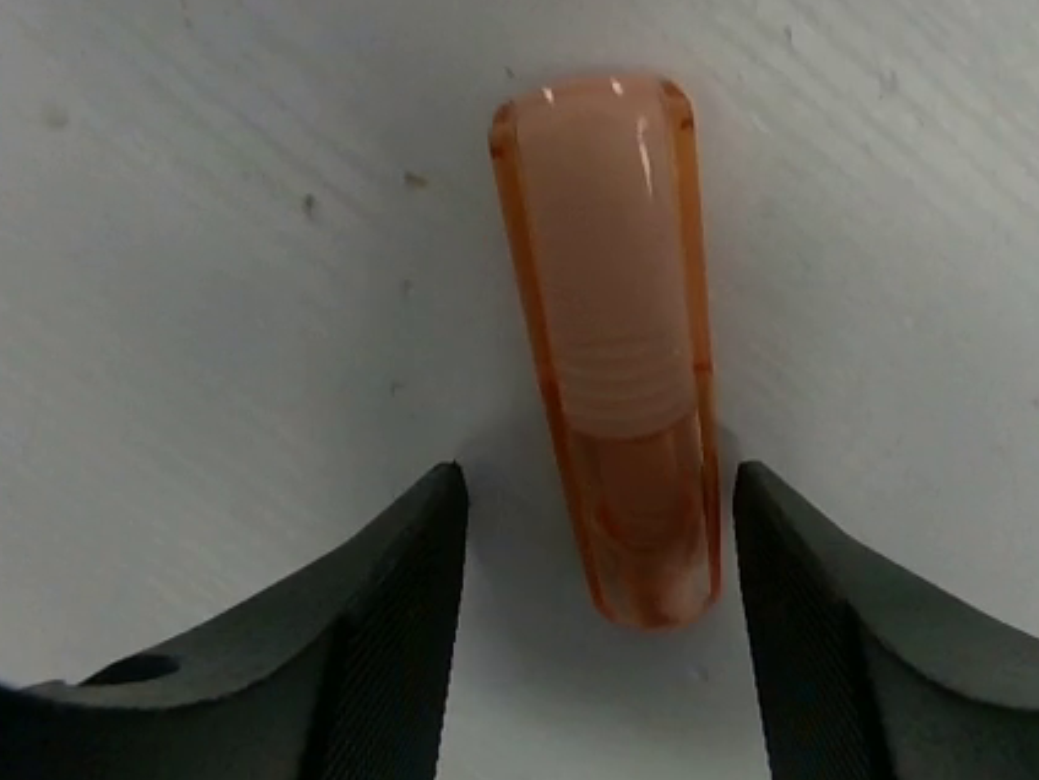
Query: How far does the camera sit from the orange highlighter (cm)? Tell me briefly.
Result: Roughly 12.2 centimetres from the viewpoint.
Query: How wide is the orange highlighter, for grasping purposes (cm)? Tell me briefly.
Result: The orange highlighter: about 2.5 centimetres.
